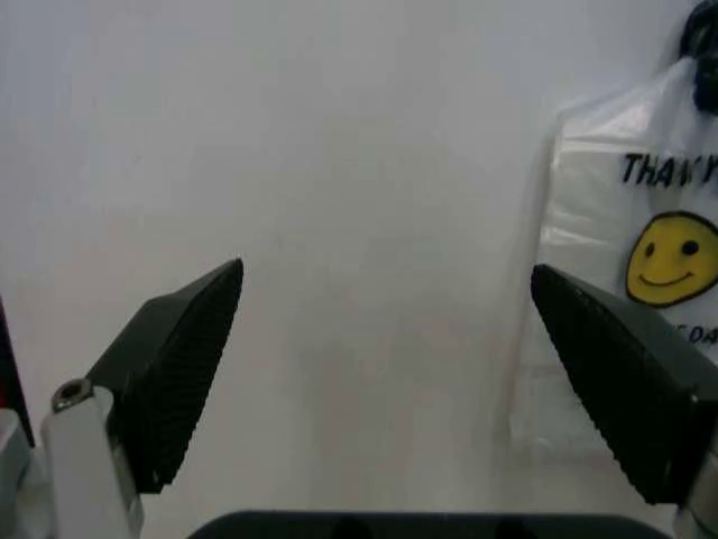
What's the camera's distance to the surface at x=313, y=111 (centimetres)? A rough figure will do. 40
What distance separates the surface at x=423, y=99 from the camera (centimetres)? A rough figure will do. 40
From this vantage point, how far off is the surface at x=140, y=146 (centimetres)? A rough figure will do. 40
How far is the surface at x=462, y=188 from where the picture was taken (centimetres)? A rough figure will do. 42
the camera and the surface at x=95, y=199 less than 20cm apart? no
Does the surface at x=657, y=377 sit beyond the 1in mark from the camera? yes
